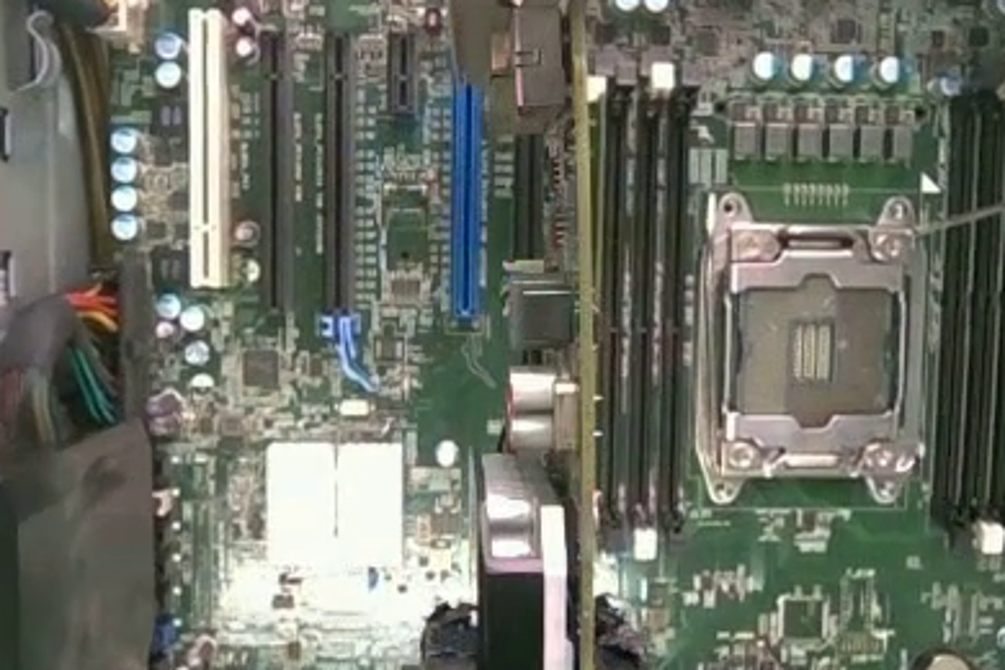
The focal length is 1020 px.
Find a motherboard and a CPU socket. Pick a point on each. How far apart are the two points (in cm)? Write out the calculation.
Motherboard: at (838, 94), depth: about 33.1 cm
CPU socket: at (810, 307), depth: about 33.5 cm
Difference in the image plane: about 7.0 cm
Depth difference = 33.5 - 33.1 = 0.4 cm
Straight-line distance = sqrt(difference in the image plane^2 + depth difference^2) = sqrt(7.0^2 + 0.4^2) = 7.0 cm
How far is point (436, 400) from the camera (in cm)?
33.6
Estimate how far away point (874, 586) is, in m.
0.346
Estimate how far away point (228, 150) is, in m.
0.326
